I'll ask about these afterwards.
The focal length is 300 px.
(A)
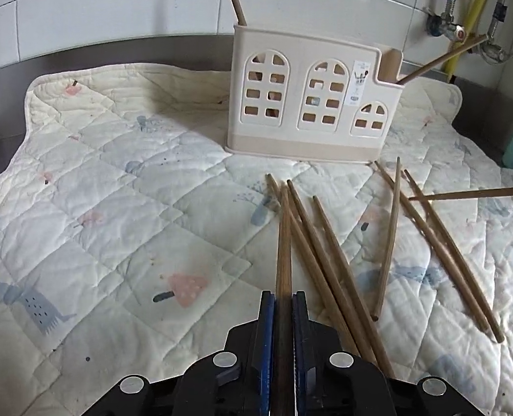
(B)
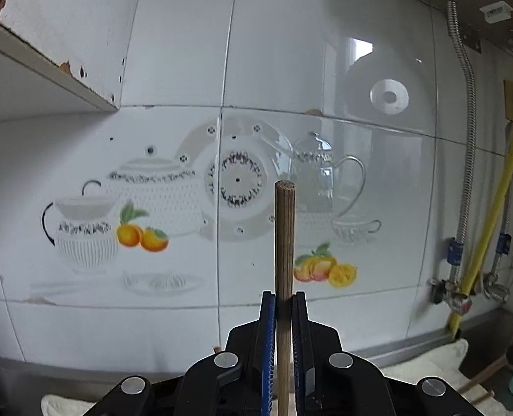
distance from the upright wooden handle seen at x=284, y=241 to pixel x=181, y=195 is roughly 0.26 meters
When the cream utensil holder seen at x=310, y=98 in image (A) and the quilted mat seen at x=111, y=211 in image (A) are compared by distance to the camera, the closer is the quilted mat.
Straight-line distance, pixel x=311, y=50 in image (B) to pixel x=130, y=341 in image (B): 0.46 meters.
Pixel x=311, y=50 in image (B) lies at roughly 0.36 meters from the camera.
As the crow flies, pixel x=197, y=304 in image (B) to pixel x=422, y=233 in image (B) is 0.36 meters.
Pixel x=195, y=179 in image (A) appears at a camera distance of 0.29 meters.
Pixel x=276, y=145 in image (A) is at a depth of 0.33 meters.
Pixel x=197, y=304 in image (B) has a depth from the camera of 0.38 meters.
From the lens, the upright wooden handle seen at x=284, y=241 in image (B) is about 0.11 meters away.
